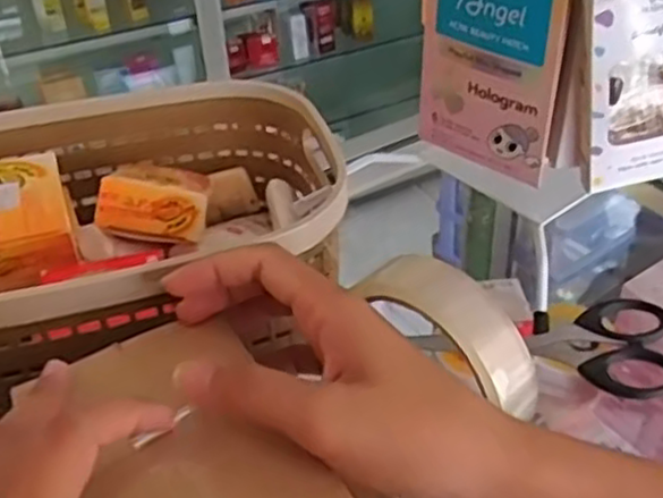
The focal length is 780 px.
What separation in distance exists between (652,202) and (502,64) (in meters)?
0.24

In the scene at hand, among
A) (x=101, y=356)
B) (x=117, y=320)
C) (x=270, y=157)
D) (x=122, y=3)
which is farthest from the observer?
(x=122, y=3)

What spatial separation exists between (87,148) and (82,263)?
81 millimetres

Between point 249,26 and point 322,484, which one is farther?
point 249,26

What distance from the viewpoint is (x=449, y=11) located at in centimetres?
37.4

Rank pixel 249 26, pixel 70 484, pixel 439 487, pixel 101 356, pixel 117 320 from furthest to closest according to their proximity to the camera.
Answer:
pixel 249 26, pixel 117 320, pixel 101 356, pixel 439 487, pixel 70 484

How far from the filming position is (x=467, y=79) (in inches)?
15.14

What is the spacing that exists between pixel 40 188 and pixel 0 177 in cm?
2.3

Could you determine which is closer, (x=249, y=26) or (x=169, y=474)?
(x=169, y=474)

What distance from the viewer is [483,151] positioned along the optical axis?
0.40 m

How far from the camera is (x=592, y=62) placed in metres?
0.34

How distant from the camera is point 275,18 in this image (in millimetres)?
2014

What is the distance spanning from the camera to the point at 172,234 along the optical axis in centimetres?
39.9

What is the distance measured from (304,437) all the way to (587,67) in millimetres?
208

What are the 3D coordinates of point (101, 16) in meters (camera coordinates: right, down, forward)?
(-0.480, -0.488, 1.671)

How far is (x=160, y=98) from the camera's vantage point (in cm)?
44.8

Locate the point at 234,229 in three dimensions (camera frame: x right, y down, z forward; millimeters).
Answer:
(-53, -11, 442)

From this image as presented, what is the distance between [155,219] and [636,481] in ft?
0.82

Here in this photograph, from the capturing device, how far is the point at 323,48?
1983 mm

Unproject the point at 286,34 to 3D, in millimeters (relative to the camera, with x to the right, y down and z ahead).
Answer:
(-114, -540, 1968)

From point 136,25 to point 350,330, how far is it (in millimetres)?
1594

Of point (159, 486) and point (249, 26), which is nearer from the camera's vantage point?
point (159, 486)

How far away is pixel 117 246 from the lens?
403 mm
